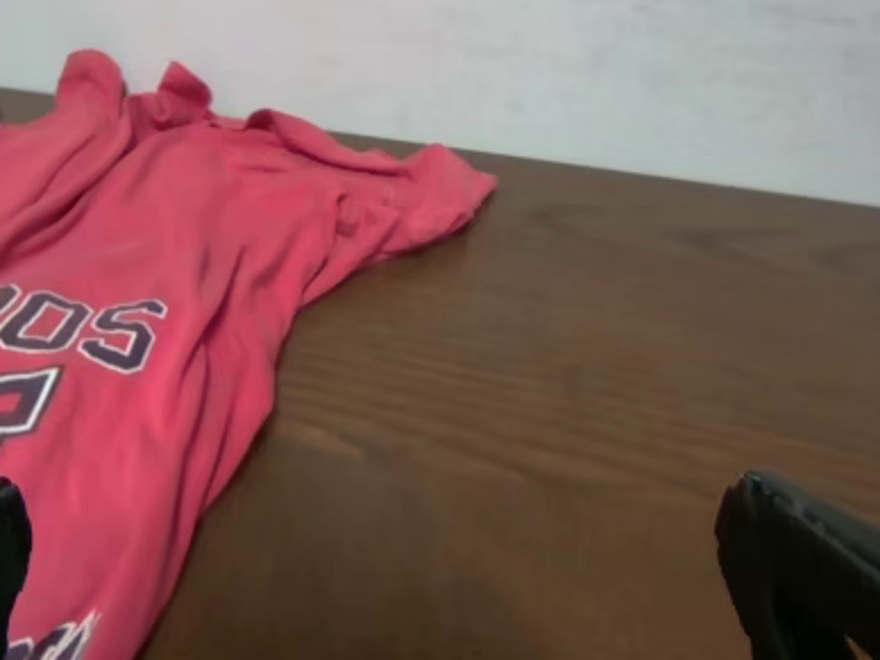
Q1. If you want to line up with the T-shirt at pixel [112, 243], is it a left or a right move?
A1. left

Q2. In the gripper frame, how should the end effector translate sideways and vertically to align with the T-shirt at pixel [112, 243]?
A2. 14.2 centimetres to the left, then 9.8 centimetres down

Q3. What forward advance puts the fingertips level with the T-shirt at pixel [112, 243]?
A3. approximately 28.6 centimetres

